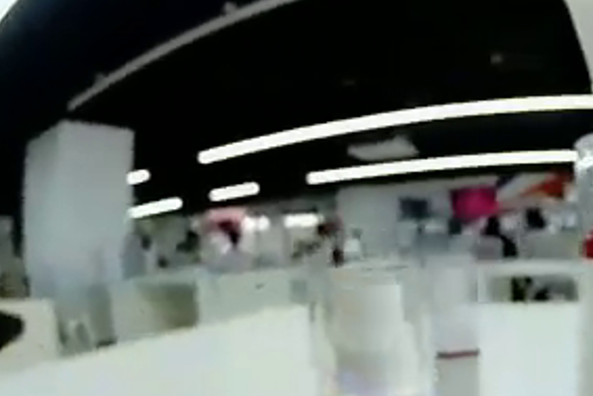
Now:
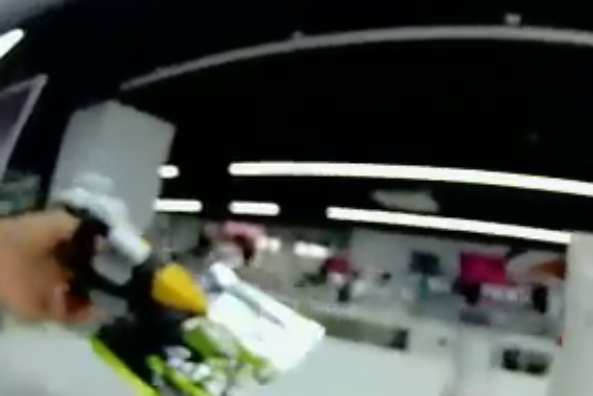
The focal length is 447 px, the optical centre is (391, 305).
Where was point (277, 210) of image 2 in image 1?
[257, 188]
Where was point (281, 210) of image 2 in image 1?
[261, 187]
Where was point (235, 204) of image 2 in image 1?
[214, 192]
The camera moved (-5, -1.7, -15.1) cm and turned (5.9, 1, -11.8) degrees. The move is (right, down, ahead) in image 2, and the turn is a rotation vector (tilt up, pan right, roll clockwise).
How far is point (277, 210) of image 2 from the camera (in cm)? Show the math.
Match in image 1: (257, 188)
Lens distortion: too large to triangulate
Depth ~ 488.6 cm
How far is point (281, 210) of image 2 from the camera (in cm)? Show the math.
Match in image 1: (261, 187)
Lens distortion: too large to triangulate
Depth ~ 488.0 cm
